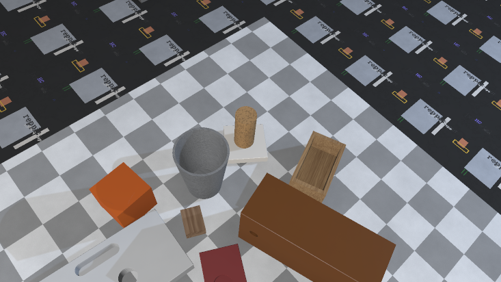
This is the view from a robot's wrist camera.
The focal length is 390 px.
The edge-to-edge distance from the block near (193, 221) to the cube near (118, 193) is 0.038 metres.
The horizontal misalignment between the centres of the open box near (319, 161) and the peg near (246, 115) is 0.119 metres.
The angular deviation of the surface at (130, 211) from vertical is 0°.
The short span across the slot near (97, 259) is 0.016 metres.
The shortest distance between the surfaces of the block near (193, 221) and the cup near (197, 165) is 0.015 metres.
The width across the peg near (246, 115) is 0.031 metres.
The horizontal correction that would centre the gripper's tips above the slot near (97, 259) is 0.213 metres.
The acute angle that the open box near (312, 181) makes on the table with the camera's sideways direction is 65°.
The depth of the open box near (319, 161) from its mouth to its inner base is 0.032 metres.
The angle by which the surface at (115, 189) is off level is 0°.
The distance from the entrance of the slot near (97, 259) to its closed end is 0.015 metres.
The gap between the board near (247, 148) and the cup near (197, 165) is 0.019 metres.
